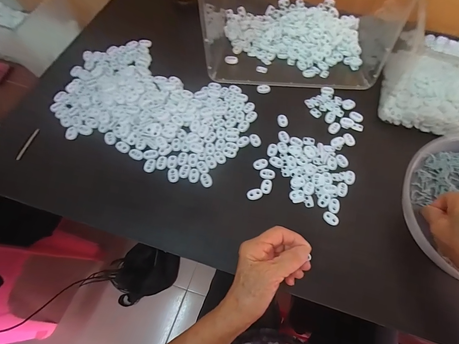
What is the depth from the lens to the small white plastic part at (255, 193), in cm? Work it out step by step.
Edge pixels: (246, 194), (262, 194)
Actual span parallel to the image plane ≈ 2.5 cm
Apparent span = 262 - 246 = 16 px
Focal length ≈ 240 px
Depth = focal length · actual span / apparent span = 240 · 2.5 / 16 = 37.5 cm
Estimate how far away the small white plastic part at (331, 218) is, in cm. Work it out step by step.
Edge pixels: (323, 214), (338, 222)
Actual span parallel to the image plane ≈ 2.5 cm
Apparent span = √((338 - 323)² + (222 - 214)²) = 17 px
Depth = focal length · actual span / apparent span = 240 · 2.5 / 17 = 35.3 cm
